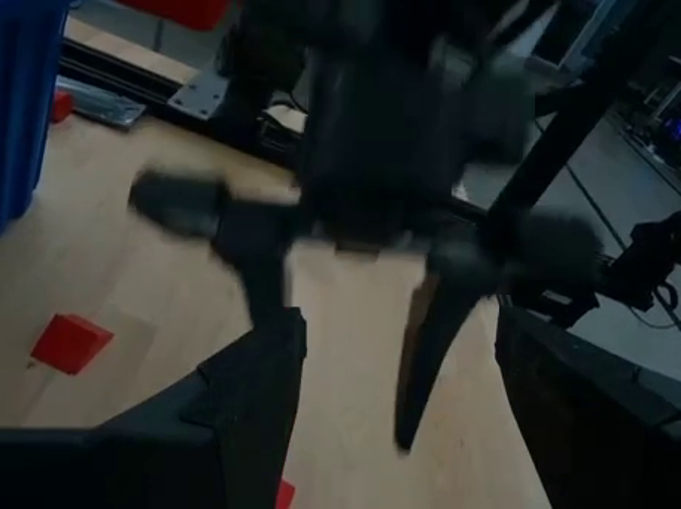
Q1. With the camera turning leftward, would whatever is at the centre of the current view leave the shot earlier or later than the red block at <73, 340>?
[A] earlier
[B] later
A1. A

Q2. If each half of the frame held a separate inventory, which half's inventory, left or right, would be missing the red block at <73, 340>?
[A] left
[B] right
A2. B

